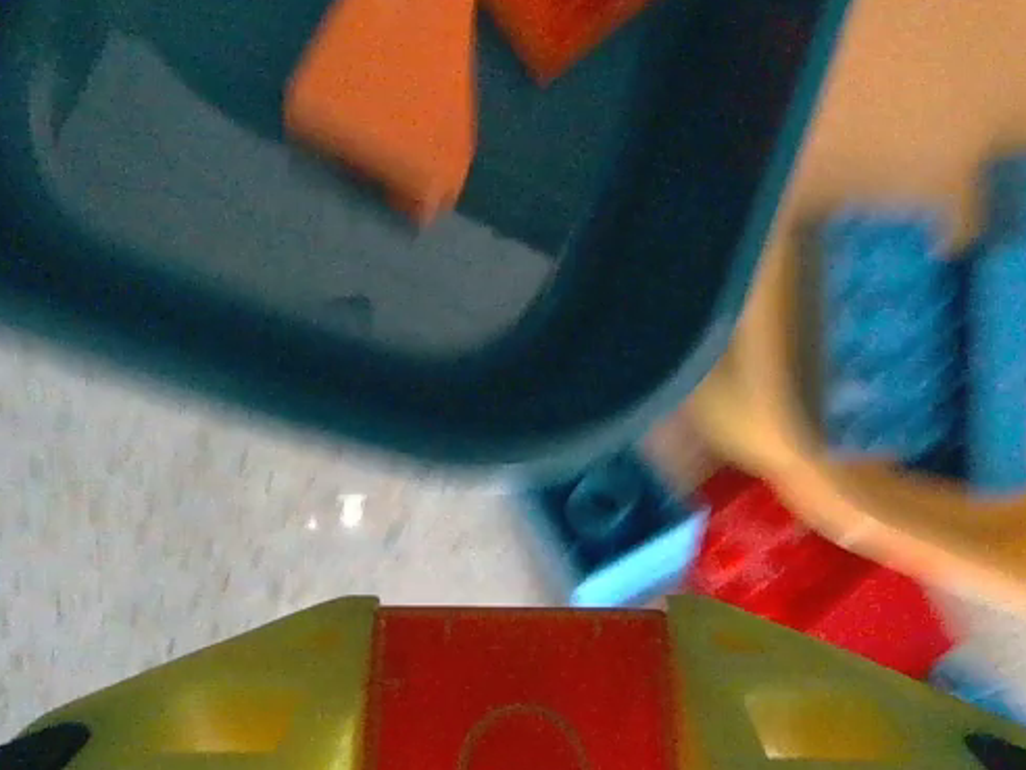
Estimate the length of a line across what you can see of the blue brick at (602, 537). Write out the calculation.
Real size ≈ 3.2 cm
Endpoints: (555, 559), (685, 501)
Apparent size = √((685 - 555)² + (559 - 501)²) = 142 px
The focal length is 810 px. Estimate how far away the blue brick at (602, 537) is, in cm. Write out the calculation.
Distance = focal length × real size / apparent size = 810 × 3.2 / 142 = 18.3 cm
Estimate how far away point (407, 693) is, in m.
0.078
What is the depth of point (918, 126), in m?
0.232
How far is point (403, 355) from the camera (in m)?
0.191
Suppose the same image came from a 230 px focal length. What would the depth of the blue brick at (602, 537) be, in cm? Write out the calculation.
Distance = focal length × real size / apparent size = 230 × 3.2 / 142 = 5.2 cm
